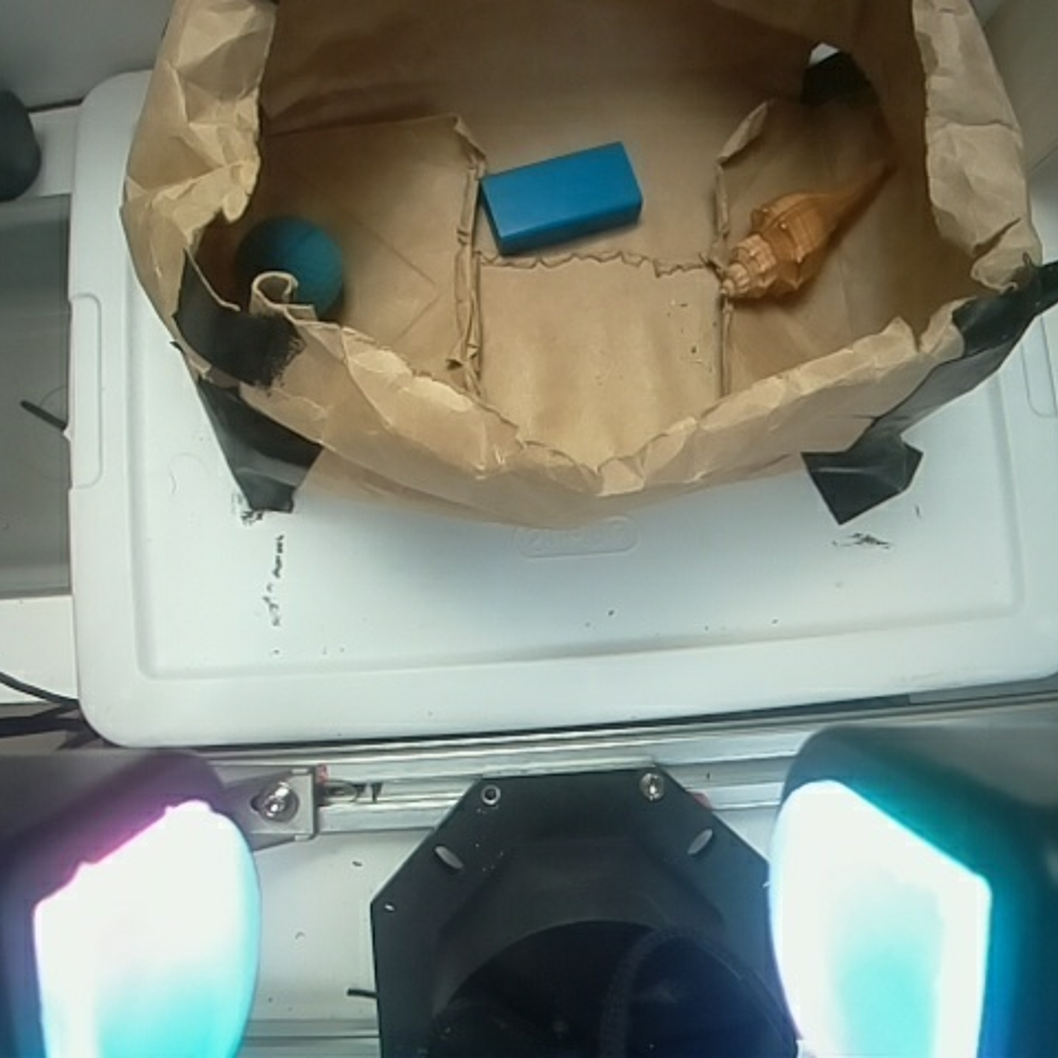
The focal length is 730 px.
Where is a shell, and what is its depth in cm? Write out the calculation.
Pixel: (785, 247)
Edges: (769, 203), (828, 246)
Span in the image = sqrt((828 - 769)^2 + (246 - 203)^2) = 73 px
Actual span: about 2.7 cm
Distance = focal length * actual span / span in the image = 730 * 2.7 / 73 = 27.0 cm
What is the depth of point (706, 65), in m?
0.29
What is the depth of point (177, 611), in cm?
29.0
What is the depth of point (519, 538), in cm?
28.6
